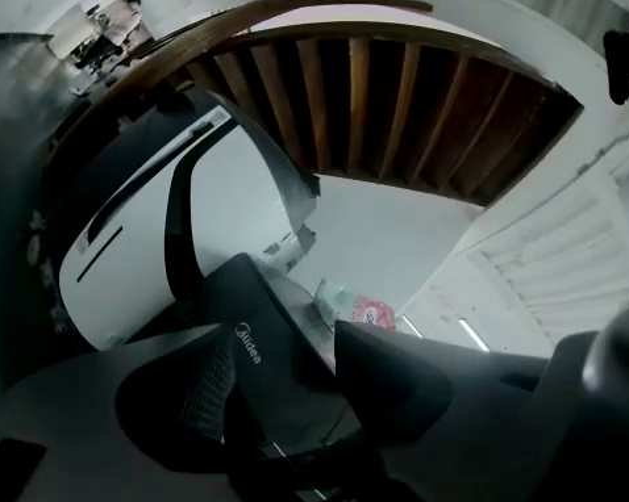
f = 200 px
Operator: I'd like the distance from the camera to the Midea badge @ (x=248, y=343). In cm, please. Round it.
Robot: 20 centimetres
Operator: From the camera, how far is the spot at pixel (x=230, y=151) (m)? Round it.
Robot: 0.44 metres
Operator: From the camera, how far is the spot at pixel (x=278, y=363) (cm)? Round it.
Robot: 19 centimetres
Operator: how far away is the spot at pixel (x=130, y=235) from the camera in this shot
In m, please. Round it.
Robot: 0.38 metres
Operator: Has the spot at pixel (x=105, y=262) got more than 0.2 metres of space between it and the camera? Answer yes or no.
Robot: yes
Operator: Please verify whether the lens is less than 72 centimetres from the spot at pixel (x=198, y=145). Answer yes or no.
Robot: yes
